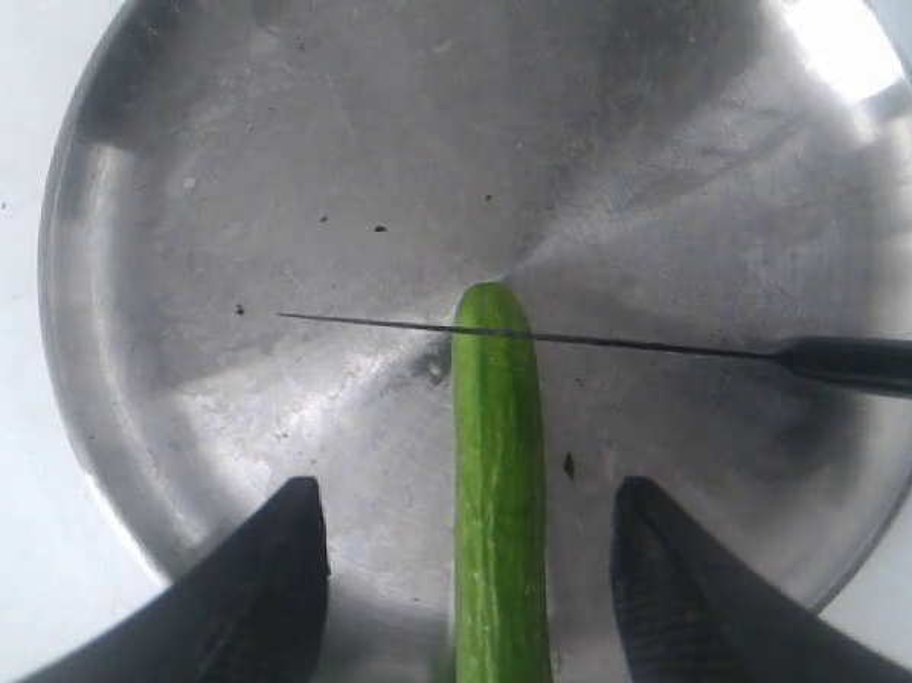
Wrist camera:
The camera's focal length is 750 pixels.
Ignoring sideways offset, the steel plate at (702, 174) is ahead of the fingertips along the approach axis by one hundred thirty-two millimetres.
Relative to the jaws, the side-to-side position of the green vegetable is eight millimetres to the right.
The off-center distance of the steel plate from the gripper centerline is seventy-two millimetres to the right.
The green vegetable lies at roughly one hundred eighty-five millimetres from the camera.
